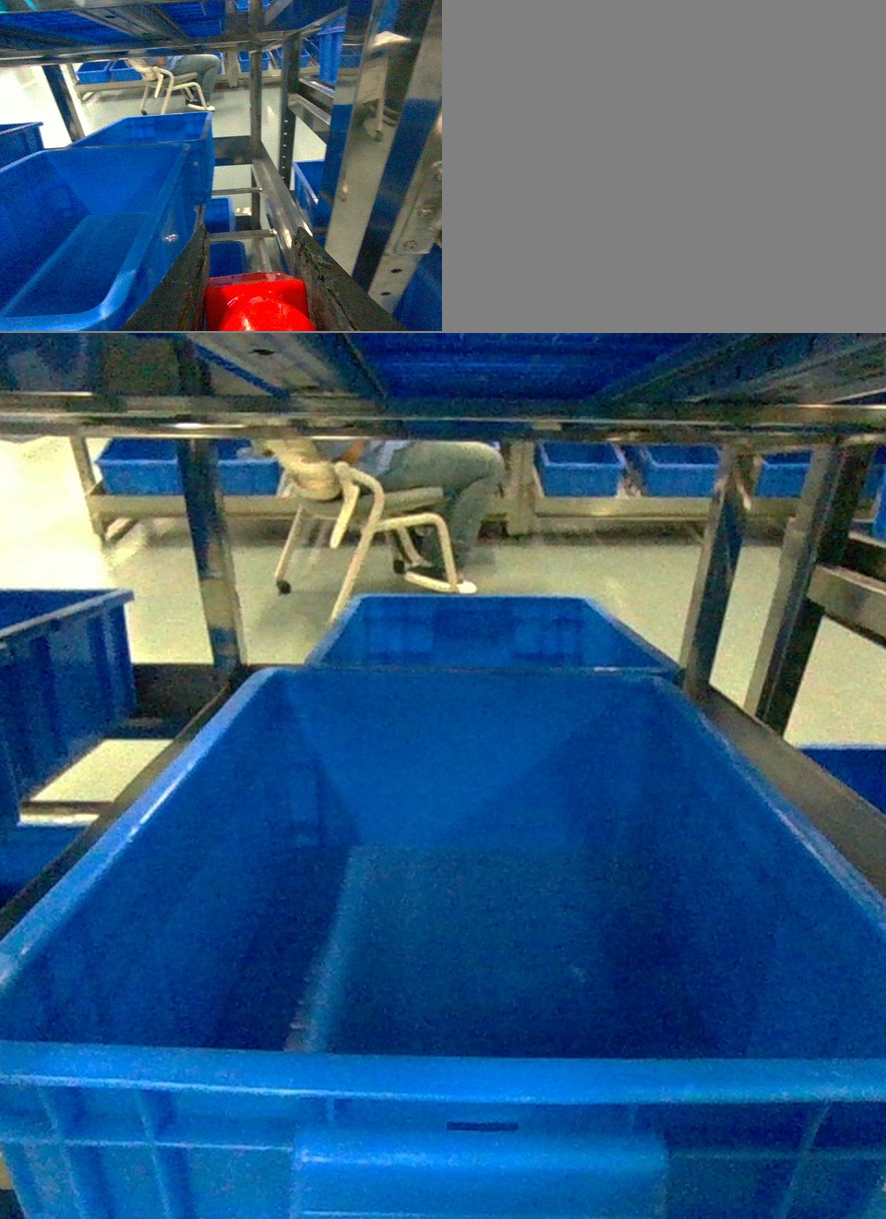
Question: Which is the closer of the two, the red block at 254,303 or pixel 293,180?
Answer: the red block at 254,303

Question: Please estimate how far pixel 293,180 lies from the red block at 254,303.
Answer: 110.1 centimeters

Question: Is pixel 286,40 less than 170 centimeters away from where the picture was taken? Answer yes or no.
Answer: yes

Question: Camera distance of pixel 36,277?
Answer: 46.9 centimeters

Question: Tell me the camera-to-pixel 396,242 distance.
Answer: 30.9 centimeters

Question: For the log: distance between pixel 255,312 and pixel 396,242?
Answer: 30.4 centimeters

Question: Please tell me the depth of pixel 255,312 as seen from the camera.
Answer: 7.2 centimeters

